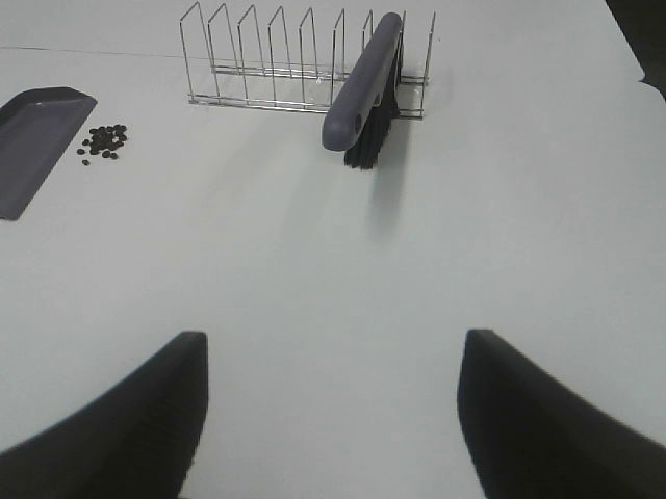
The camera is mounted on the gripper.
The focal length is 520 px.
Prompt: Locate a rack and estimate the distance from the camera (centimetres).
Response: (x=266, y=102), 65.8 cm

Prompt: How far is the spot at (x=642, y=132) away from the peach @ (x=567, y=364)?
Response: peach not visible

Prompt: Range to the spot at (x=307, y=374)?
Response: 39.1 cm

